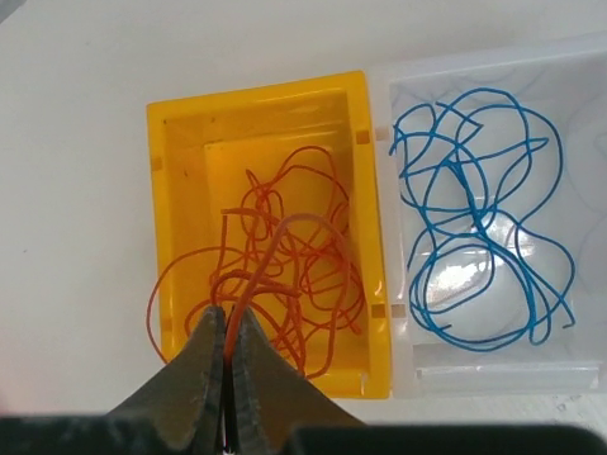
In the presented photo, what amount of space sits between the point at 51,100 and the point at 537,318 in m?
0.363

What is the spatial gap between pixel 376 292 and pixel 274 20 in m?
0.205

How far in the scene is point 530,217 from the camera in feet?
1.140

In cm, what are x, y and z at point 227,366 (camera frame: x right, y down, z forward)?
(-1.4, 2.6, 10.0)

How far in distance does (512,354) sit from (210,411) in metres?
0.298

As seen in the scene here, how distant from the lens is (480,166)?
0.352 metres

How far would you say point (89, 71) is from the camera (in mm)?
391

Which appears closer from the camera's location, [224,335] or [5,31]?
[224,335]

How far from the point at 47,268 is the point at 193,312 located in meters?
0.147

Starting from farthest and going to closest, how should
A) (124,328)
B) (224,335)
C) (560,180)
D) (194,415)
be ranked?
(124,328) → (560,180) → (224,335) → (194,415)

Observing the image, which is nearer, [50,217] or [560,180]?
[560,180]

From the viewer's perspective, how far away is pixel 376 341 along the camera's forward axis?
282 mm

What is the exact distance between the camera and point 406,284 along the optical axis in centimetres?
28.1

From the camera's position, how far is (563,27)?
14.04 inches

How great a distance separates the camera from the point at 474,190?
0.351 meters

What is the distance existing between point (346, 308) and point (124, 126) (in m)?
0.202

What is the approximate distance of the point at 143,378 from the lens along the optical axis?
0.372m

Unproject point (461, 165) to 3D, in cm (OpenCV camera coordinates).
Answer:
(9.6, -3.8, 35.3)

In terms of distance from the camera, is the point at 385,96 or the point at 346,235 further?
the point at 346,235

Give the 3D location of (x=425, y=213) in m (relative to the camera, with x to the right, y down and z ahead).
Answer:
(0.074, -0.008, 0.352)

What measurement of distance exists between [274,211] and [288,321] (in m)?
0.073

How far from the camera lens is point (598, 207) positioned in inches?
12.14

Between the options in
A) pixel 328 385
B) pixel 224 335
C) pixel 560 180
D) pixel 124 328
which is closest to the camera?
pixel 224 335
